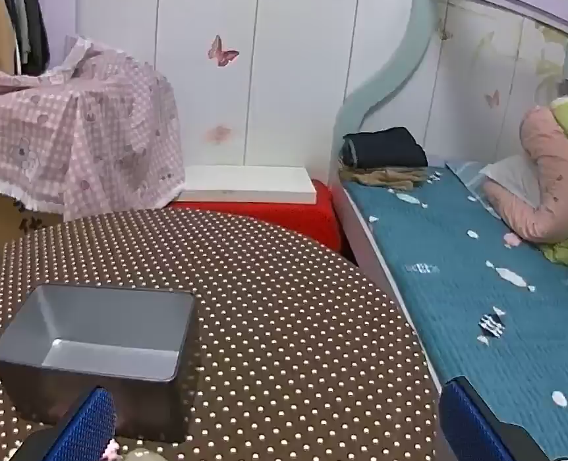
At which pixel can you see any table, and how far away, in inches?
column 280, row 366, 13.2 inches
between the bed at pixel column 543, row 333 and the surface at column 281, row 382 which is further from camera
bed at pixel column 543, row 333
